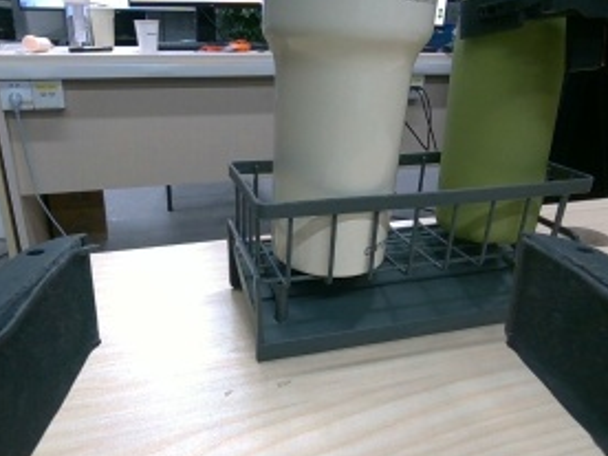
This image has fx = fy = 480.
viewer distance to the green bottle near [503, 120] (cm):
32
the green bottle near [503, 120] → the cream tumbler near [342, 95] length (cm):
12
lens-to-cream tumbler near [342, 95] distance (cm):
26
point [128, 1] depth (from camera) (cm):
168
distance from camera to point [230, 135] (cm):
157
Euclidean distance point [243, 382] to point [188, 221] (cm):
193
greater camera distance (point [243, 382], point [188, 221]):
point [188, 221]
